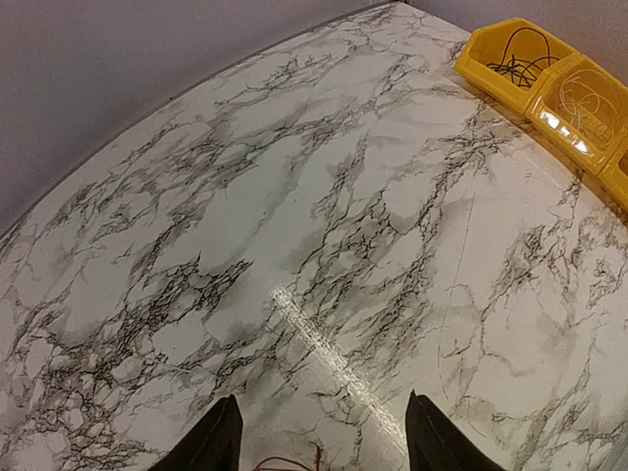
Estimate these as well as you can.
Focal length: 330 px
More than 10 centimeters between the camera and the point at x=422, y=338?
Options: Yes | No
Yes
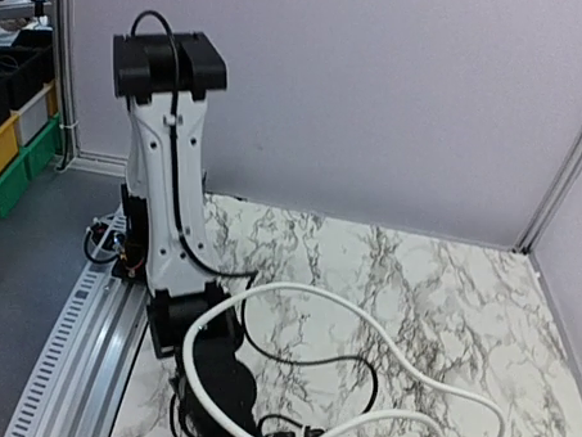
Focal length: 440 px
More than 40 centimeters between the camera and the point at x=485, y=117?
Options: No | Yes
Yes
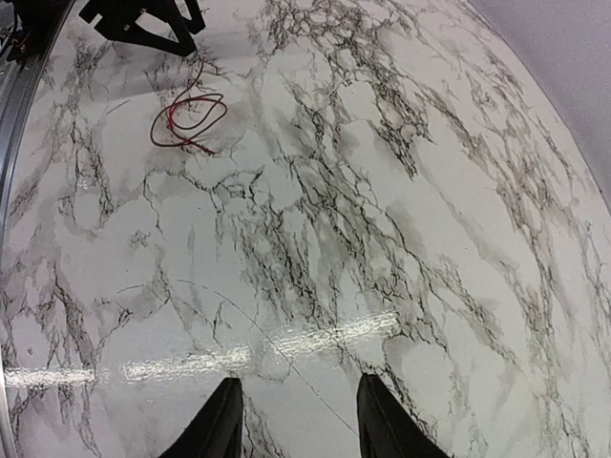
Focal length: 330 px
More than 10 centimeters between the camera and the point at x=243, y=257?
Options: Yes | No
Yes
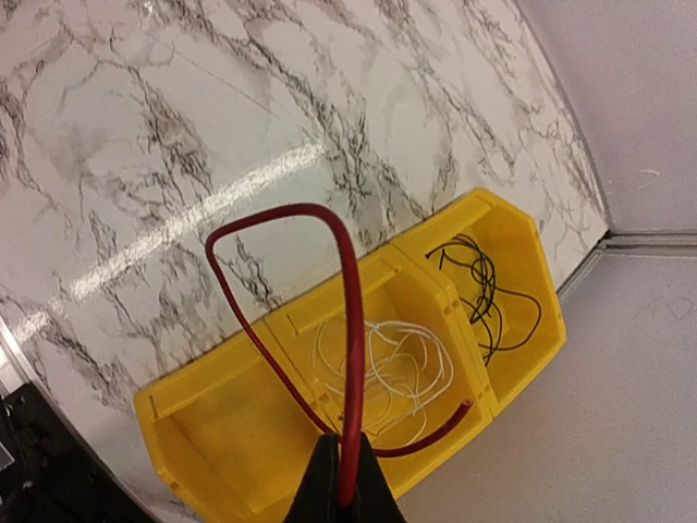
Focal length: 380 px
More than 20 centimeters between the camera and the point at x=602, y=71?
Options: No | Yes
Yes
